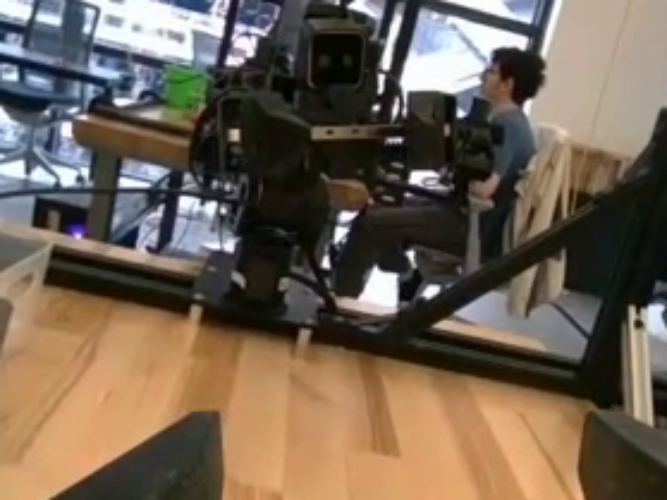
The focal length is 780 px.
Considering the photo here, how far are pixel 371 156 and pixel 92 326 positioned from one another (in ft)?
0.937

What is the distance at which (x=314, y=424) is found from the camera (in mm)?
587

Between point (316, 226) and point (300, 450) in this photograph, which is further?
point (316, 226)

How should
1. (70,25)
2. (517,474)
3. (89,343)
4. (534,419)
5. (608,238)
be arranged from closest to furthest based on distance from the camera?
(517,474)
(89,343)
(534,419)
(608,238)
(70,25)

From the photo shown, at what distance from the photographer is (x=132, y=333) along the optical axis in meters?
0.678

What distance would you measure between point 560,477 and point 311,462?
20.9 cm

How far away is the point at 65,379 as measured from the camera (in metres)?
0.563

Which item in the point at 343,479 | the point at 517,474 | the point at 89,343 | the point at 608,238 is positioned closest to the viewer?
the point at 343,479

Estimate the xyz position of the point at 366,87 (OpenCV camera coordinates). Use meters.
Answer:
(0.026, -0.124, 0.609)

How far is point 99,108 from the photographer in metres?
2.180

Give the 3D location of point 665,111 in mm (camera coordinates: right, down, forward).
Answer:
(317, -131, 743)

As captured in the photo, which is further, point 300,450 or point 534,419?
point 534,419

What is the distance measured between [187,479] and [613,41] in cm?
494.2

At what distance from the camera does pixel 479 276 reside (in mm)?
763

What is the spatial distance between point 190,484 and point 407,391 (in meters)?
0.632

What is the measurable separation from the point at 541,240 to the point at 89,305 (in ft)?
1.433

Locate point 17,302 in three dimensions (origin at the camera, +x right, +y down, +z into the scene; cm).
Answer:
(-22.6, 3.8, 55.6)

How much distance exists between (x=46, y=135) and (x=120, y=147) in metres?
2.847

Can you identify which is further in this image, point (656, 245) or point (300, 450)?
point (656, 245)

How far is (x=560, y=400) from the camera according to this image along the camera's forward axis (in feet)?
2.533

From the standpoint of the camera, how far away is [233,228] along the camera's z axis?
75.8cm

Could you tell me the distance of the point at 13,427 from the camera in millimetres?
482

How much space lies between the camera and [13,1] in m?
4.380
